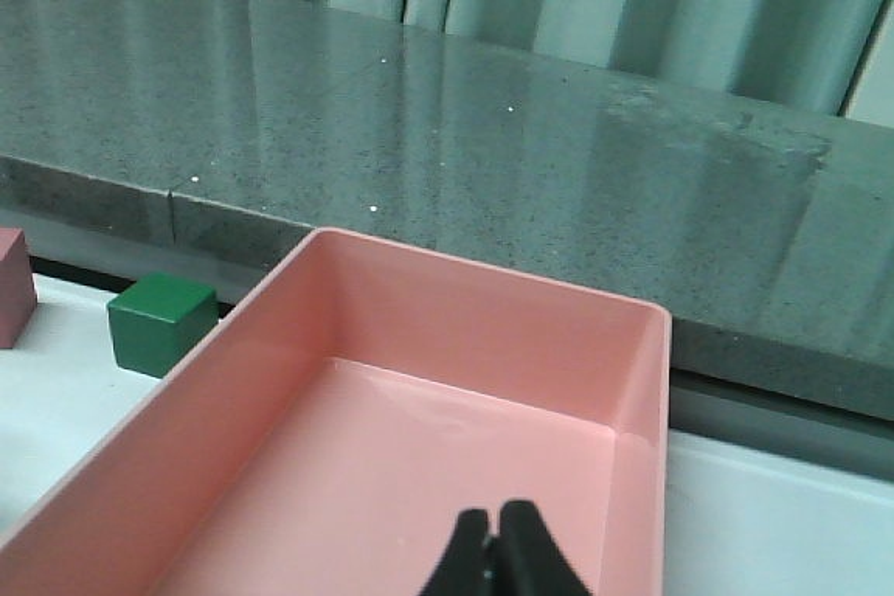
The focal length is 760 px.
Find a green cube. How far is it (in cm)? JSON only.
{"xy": [163, 314], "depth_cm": 49.5}
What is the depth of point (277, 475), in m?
0.452
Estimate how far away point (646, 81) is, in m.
1.026
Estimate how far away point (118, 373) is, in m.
0.517
